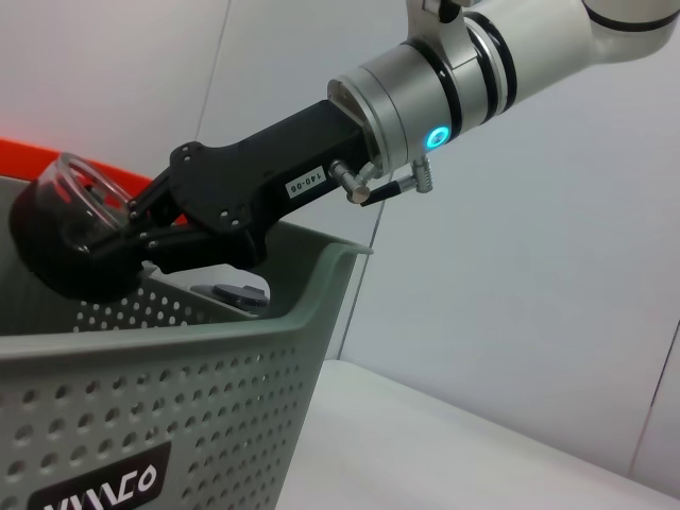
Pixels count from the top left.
- Between the surface at (x=327, y=170) and the surface at (x=355, y=302), what's the distance?
- It's about 58.6 cm.
- Depth difference? the surface at (x=355, y=302) vs. the surface at (x=98, y=142).
- About 43.2 cm.
- Measured from the camera, is the surface at (x=278, y=356) farther than the surface at (x=666, y=375)?
- No
- Please report the distance between the lens and the surface at (x=504, y=276).
- I'd estimate 82.8 cm.
